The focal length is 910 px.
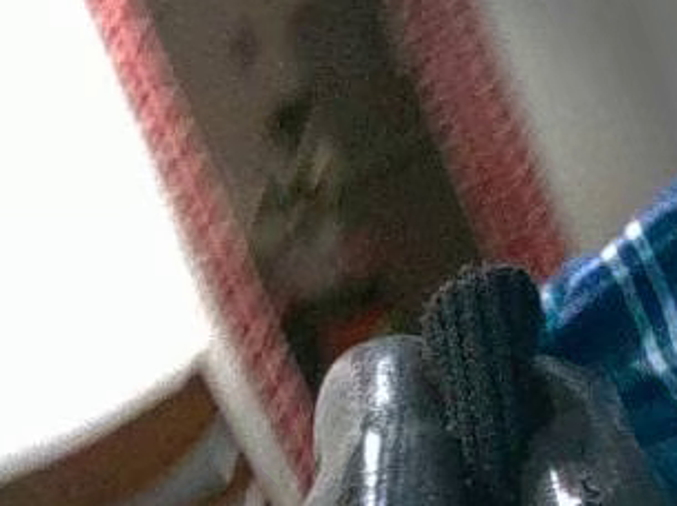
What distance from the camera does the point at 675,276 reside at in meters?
0.108

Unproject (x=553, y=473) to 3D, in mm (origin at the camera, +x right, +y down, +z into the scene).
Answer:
(16, 17, 66)

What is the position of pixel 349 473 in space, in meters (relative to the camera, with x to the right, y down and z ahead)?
(0.001, 0.017, 0.067)

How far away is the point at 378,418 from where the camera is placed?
0.239 feet

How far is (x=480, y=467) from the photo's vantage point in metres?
0.071

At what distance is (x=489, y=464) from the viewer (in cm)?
7.1

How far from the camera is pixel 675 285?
0.108m

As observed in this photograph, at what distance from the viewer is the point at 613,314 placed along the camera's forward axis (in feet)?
0.358

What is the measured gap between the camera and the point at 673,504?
6.5 cm

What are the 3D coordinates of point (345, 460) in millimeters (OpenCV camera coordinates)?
(1, 16, 69)

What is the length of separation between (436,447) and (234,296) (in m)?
1.081

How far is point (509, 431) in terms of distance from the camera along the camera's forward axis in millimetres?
72

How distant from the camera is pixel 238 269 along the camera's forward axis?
115.1cm
